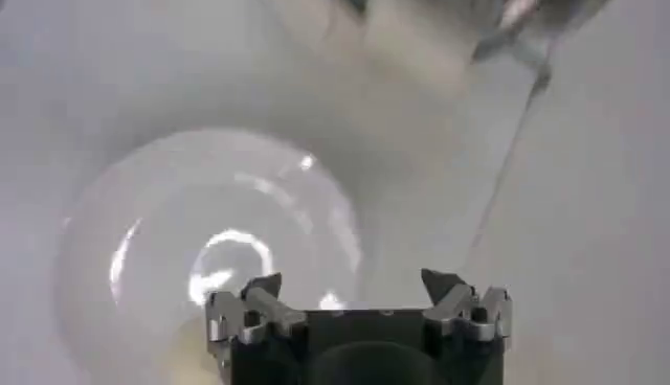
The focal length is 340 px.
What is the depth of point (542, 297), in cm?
42.4
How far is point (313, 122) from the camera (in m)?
0.399
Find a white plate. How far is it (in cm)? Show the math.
Pixel: (220, 208)
Endpoints: (63, 333), (330, 176)
Apparent size = √((330 − 63)² + (333 − 176)²) = 310 px
True size ≈ 30.1 cm
Depth = focal length × true size ÷ apparent size = 340 × 30.1 ÷ 310 = 33.0 cm
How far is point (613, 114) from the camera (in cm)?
57.9
